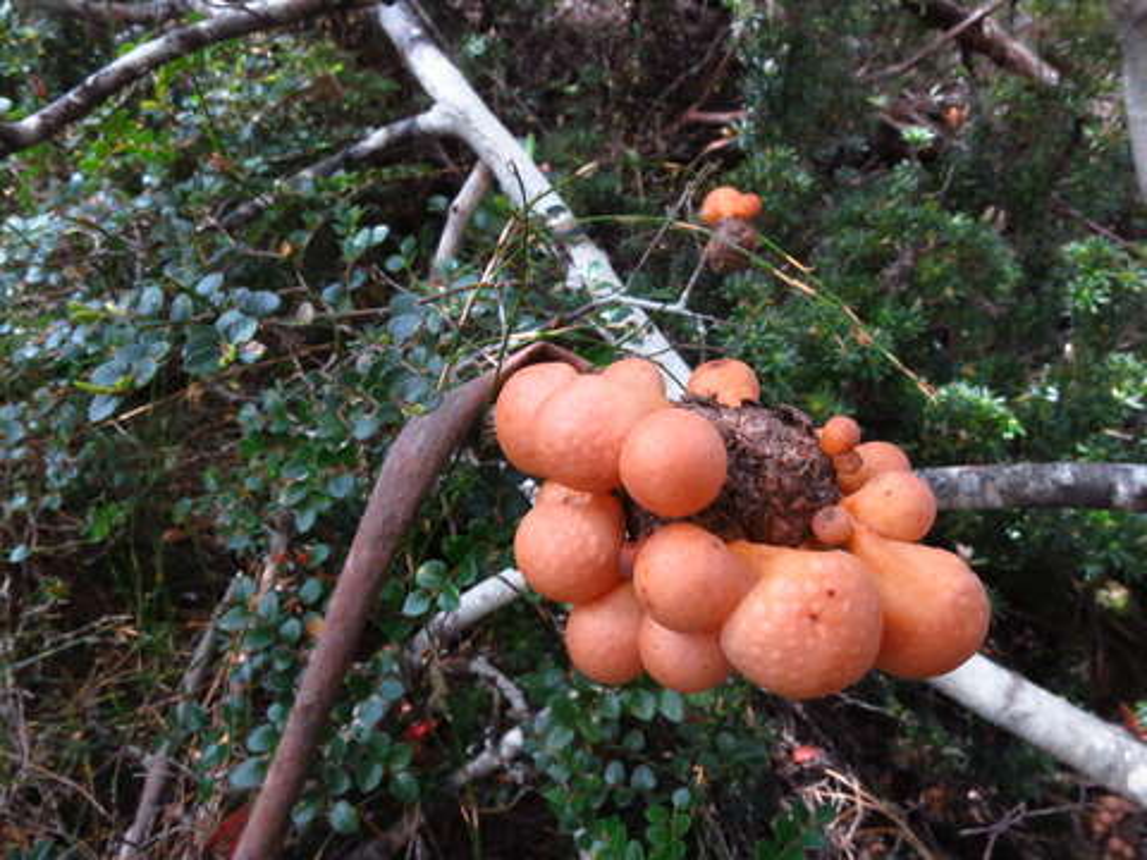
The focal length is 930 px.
deeper of the orange fungus cluster @ 710,564 and the light gray branch @ 467,612:
the light gray branch
the round orange fungal ball @ 804,622 observed depth:
7.3 in
more distant of point 1000,696 / point 665,469:
point 1000,696
